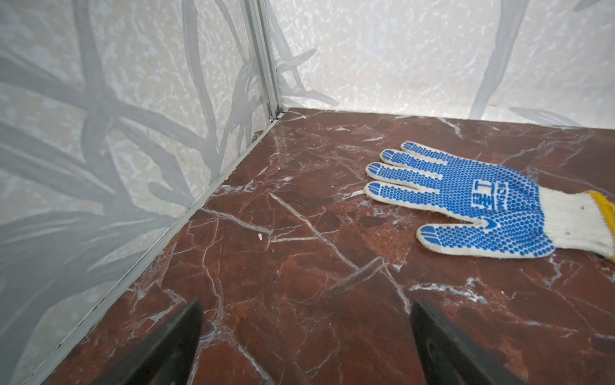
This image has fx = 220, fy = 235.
What about the glove, within 11 centimetres of the jaw tips? -> no
